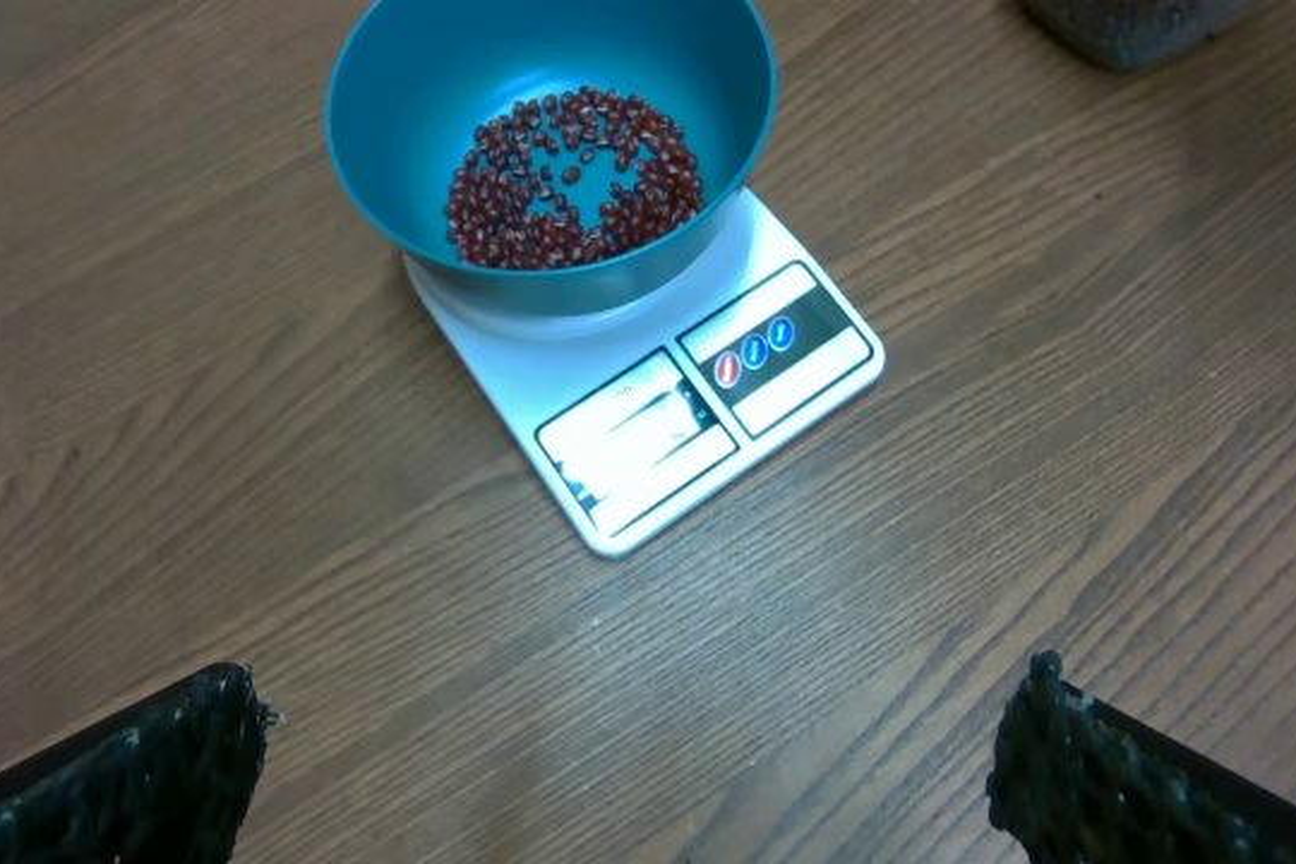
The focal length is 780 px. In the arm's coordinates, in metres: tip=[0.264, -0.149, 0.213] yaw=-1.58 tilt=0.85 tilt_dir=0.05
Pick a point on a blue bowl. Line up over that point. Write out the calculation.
Blue bowl: at (442, 58)
Where the gripper would land: (670, 740)
Gap right in the picture ≈ -0.095 m
Gap up in the picture ≈ 0.271 m
Picture right, in the arm's axes = (cos(yaw), sin(yaw)) = (cos(-1.58), sin(-1.58)) = (-0.009, -1.000)
Picture up, in the arm's axes = (-sin(yaw), cos(yaw)) = (1.000, -0.009)
Move = gap right * picture right + gap up * picture up = -0.095 * (-0.009, -1.000) + 0.271 * (1.000, -0.009) = (0.272, 0.093) m
Target = tip + move = (0.264, -0.149) + (0.272, 0.093) = (0.536, -0.056) m
Length of the move = sqrt(0.272^2 + 0.093^2) = 0.287 m
Lined up before the move (within 0.02 m)? 0.287 >= 0.02, so no
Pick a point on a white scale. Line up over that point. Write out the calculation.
White scale: at (651, 394)
Where the gripper would land: (670, 740)
Gap right in the picture ≈ -0.007 m
Gap up in the picture ≈ 0.135 m
Picture right, in the arm's axes = (cos(yaw), sin(yaw)) = (cos(-1.58), sin(-1.58)) = (-0.009, -1.000)
Picture up, in the arm's axes = (-sin(yaw), cos(yaw)) = (1.000, -0.009)
Move = gap right * picture right + gap up * picture up = -0.007 * (-0.009, -1.000) + 0.135 * (1.000, -0.009) = (0.135, 0.006) m
Target = tip + move = (0.264, -0.149) + (0.135, 0.006) = (0.399, -0.143) m
Length of the move = sqrt(0.135^2 + 0.006^2) = 0.135 m
Lined up before the move (within 0.02 m)? 0.135 >= 0.02, so no
